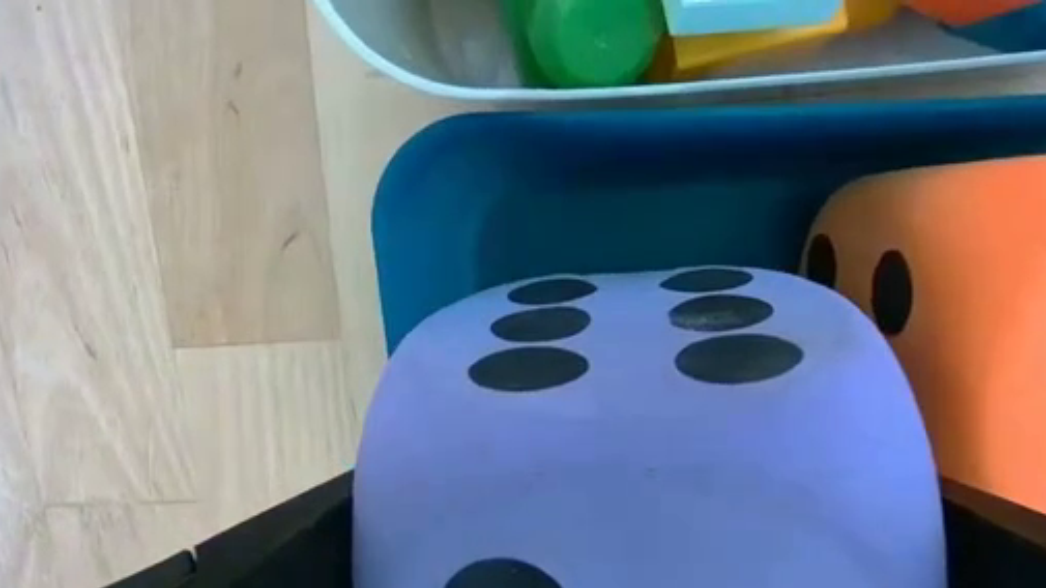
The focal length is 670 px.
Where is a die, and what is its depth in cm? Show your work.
Pixel: (651, 518)
Endpoints: (355, 506), (939, 506)
Apparent size = 939 - 355 = 584 px
Actual size ~ 7.2 cm
Depth = focal length * actual size / apparent size = 670 * 7.2 / 584 = 8.3 cm
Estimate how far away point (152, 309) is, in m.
0.184
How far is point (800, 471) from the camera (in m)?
0.076
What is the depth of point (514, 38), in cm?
16.5
